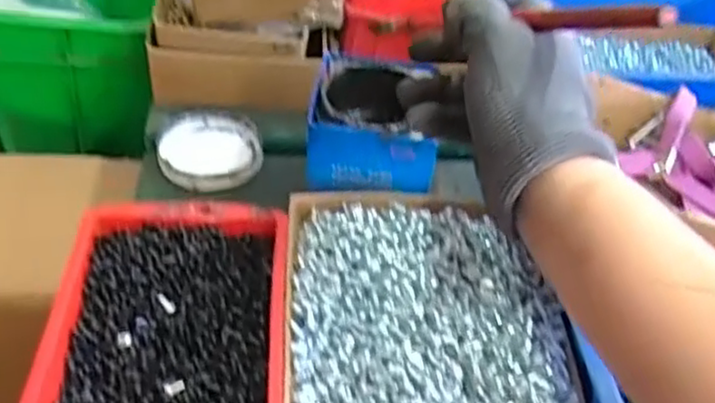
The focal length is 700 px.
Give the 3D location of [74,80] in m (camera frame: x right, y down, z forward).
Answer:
(-0.300, -0.128, 0.739)

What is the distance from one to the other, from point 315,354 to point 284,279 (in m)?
0.053

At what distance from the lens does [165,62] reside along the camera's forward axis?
624mm

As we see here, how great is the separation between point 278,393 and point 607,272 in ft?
0.618

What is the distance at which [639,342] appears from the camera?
0.259m

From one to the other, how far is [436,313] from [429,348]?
31 mm

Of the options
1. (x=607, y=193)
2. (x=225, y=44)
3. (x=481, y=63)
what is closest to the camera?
(x=607, y=193)

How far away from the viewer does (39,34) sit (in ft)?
2.305

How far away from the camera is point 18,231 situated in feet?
2.245

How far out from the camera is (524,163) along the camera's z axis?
282 mm

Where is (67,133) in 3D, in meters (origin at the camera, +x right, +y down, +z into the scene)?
(-0.326, -0.076, 0.783)

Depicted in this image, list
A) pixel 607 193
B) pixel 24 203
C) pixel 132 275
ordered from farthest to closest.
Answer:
1. pixel 24 203
2. pixel 132 275
3. pixel 607 193

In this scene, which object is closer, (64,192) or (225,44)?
(225,44)

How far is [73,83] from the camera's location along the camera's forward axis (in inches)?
29.20

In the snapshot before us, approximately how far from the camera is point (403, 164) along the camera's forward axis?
490 millimetres

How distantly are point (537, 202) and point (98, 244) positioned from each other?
0.288 m

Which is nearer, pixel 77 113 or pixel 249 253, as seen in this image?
pixel 249 253

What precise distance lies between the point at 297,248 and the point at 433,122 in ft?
0.507

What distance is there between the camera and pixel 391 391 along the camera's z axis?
383 millimetres

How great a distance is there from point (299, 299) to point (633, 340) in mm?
212

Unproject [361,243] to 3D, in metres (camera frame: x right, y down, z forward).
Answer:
(0.003, 0.028, 0.469)

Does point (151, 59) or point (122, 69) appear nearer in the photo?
point (151, 59)

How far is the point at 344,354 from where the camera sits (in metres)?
0.406
